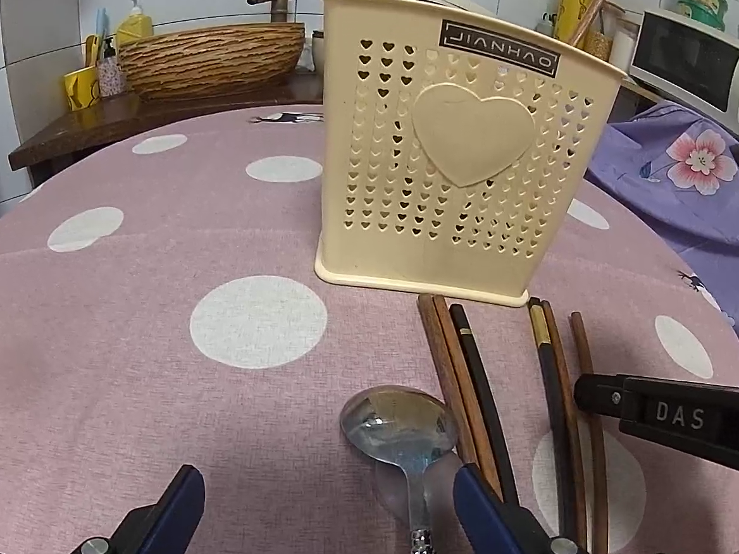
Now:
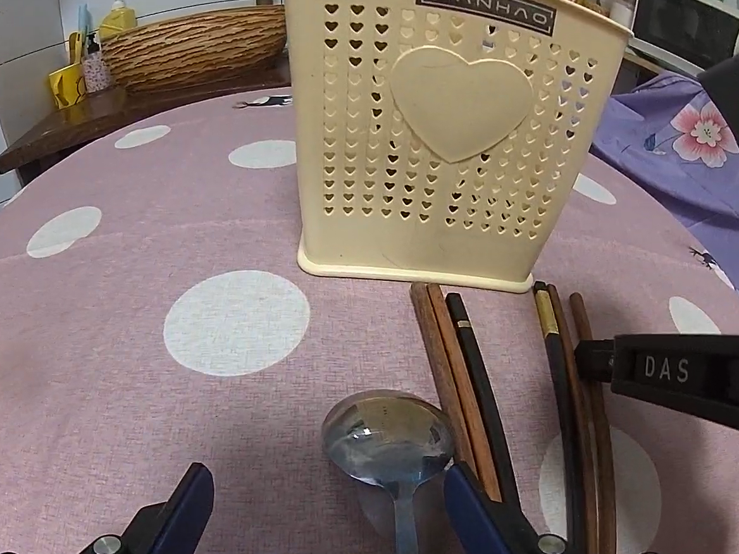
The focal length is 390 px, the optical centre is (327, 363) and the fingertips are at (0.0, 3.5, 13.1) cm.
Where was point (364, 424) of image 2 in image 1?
[377, 415]
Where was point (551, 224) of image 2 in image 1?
[545, 245]
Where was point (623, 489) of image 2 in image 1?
[612, 484]
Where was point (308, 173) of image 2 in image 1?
[332, 190]
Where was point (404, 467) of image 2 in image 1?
[415, 451]
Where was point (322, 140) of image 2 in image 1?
[348, 161]
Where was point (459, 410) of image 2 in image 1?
[461, 406]
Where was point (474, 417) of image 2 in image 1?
[475, 413]
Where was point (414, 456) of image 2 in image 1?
[423, 442]
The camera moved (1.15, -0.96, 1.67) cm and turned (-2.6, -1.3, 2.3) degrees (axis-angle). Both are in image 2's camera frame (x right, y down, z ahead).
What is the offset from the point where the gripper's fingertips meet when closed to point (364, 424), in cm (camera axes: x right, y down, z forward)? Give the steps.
Match in image 1: (377, 415)
Lens distortion: small
Corrected for the turn = (377, 415) rotated by (2.6, 1.3, -2.3) degrees = (387, 395)
Disparity in y = 395 - 424 = -29 px
Pixels from centre = 395 - 363 = 32 px
Depth = (focal length * move down - pixels from centre * move ahead) / disparity = (390 * (-0.96) - 32 * 1.67) / (-29) = (-374.4 - 53.44) / (-29) = -427.84 / (-29) = 14.8 cm
Right of the camera = (x - centre x) * depth / focal length = (364 - 327) * 14.8 / 390 = 1.4 cm
Down from the camera = (y - centre y) * depth / focal length = (424 - 363) * 14.8 / 390 = 2.3 cm
Offset = (right, down, depth) - fingertips = (1.4, 2.3, 14.8) - (0.0, 3.5, 13.1) = (1.4, -1.2, 1.7) cm
Between the fingers? no
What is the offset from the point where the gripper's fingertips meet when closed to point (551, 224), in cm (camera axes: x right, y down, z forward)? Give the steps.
Match in image 1: (545, 245)
Lens distortion: too large to triangulate
Depth ~ 16.1 cm
Right of the camera ~ 11.1 cm
Down from the camera ~ -6.9 cm
Offset = (right, down, depth) - fingertips = (11.1, -6.9, 16.1) - (0.0, 3.5, 13.1) = (11.1, -10.4, 3.0) cm
Between the fingers? no
